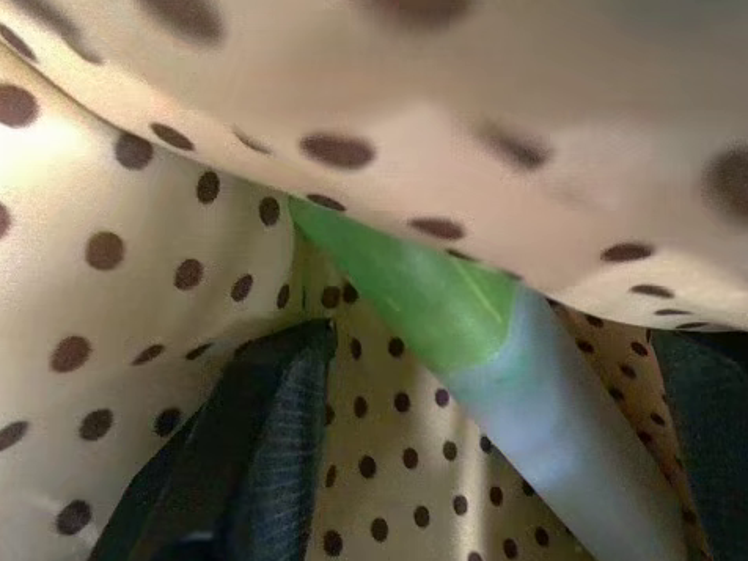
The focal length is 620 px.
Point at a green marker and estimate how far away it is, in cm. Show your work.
Location: (497, 381)
Edges: (470, 415), (566, 329)
Size in pixels = √((566 − 470)² + (415 − 329)²) = 129 px
Physical size ≈ 2.1 cm
Distance from the camera = focal length × physical size / size in pixels = 620 × 2.1 / 129 = 10.1 cm
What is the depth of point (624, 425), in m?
0.115
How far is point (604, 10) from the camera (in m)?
0.039
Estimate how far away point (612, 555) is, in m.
0.120
